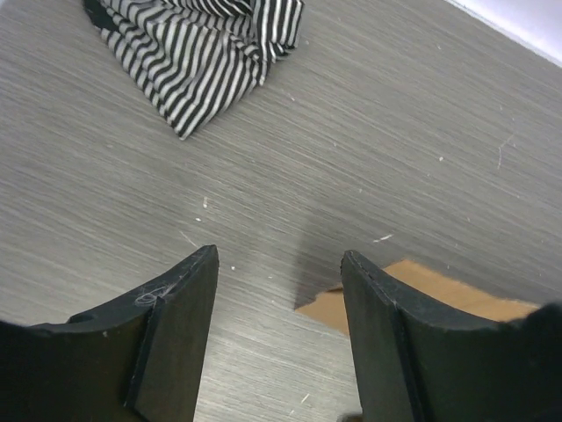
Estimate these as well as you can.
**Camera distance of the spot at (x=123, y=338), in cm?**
Maybe 6.2cm.

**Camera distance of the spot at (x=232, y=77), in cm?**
Maybe 33.2cm.

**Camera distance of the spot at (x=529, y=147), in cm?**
Maybe 43.1cm.

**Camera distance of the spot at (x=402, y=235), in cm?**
Maybe 36.9cm.

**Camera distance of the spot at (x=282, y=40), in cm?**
Maybe 31.0cm.

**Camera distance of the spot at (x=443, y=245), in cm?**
Maybe 37.9cm.

